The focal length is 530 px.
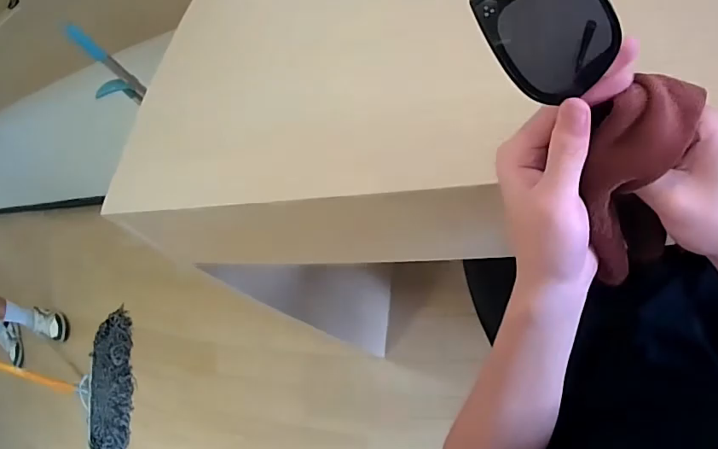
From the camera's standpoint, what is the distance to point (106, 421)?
4.750 feet

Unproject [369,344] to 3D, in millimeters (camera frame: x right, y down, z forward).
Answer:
(14, 264, 1151)

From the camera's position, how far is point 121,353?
154.4 cm

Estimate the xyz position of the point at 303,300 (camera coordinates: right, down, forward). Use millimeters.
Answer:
(-106, 138, 956)

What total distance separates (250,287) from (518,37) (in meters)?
0.73

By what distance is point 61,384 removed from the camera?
1.55 m

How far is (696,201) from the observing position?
231 mm

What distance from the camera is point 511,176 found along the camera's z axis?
27.3cm

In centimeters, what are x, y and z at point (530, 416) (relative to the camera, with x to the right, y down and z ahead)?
(11.2, 13.6, 33.6)

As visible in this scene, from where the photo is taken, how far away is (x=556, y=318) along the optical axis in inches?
11.50

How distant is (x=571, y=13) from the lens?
27.9 cm

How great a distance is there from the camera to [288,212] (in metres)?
1.60

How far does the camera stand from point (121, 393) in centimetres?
149.2
